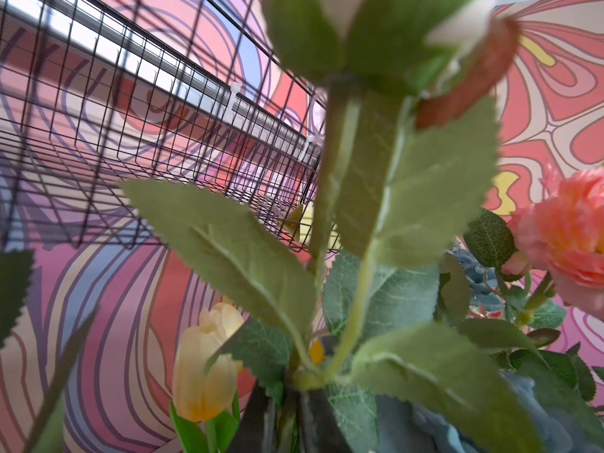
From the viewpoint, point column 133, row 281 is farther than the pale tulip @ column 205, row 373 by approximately 15 centimeters.
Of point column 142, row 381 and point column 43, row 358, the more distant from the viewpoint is point column 142, row 381.
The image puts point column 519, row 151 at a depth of 59 centimeters.
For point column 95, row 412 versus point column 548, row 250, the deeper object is point column 95, row 412.
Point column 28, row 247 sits 19 centimeters from the camera.
